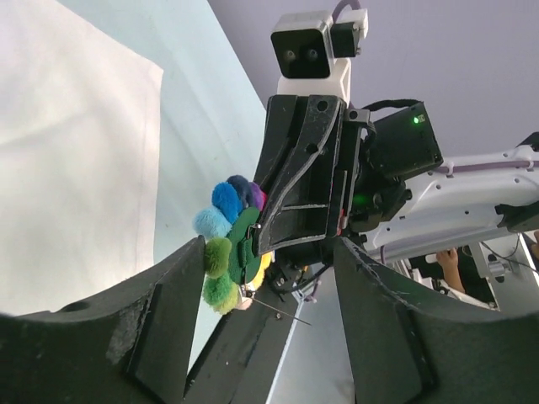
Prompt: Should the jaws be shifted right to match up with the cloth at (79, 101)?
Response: No.

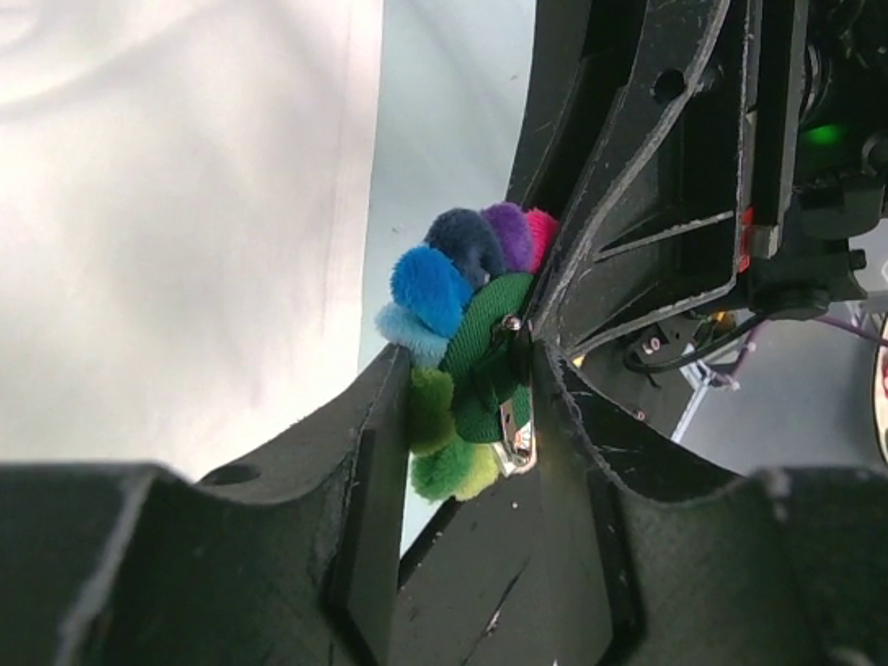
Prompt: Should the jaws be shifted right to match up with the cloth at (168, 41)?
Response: No.

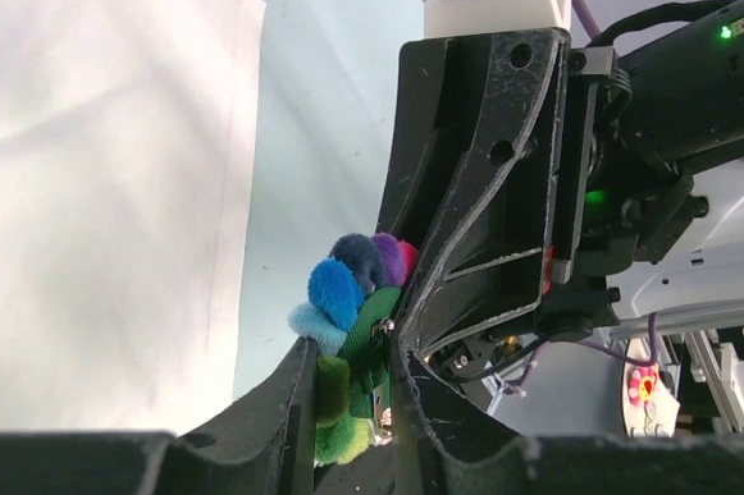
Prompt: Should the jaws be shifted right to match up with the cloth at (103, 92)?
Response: No.

